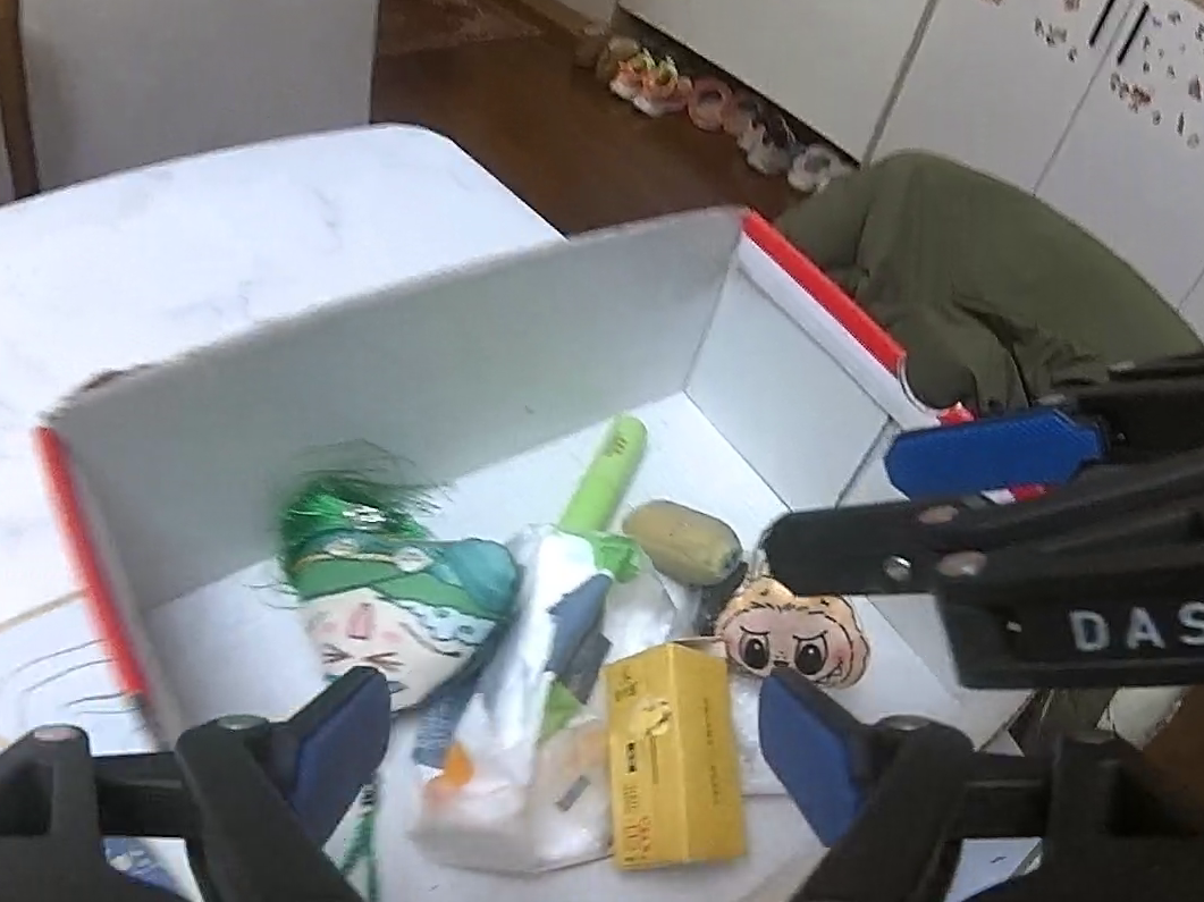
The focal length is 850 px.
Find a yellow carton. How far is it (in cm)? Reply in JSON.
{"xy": [676, 791], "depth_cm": 24.9}
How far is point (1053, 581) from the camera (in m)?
0.104
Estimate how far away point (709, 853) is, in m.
0.243
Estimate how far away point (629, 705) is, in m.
0.270
